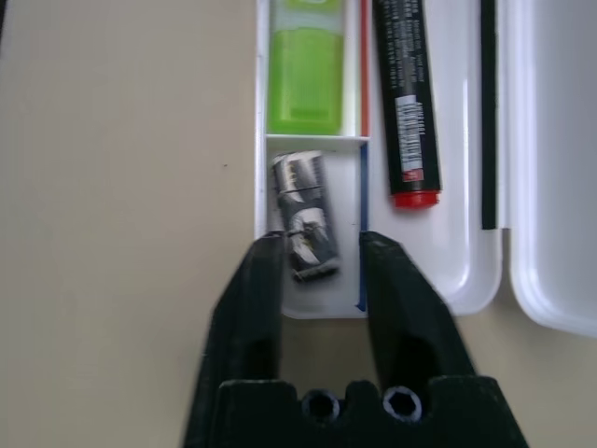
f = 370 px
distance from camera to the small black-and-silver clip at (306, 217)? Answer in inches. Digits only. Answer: 4.9
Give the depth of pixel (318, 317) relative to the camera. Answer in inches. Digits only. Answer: 5.2
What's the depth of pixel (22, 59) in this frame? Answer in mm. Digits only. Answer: 130
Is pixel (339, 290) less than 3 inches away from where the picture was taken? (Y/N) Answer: N
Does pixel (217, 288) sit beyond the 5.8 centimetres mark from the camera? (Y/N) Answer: Y
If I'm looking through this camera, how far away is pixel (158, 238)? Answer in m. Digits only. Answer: 0.133
